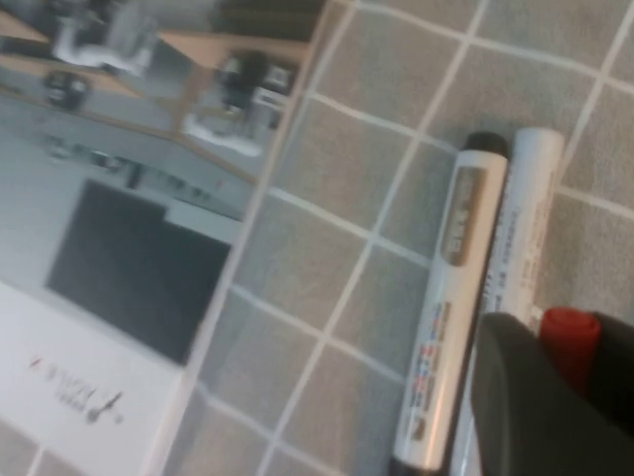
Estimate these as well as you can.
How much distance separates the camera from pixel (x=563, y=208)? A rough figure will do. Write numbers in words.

twenty centimetres

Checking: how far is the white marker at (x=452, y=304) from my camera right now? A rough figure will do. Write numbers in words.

nineteen centimetres

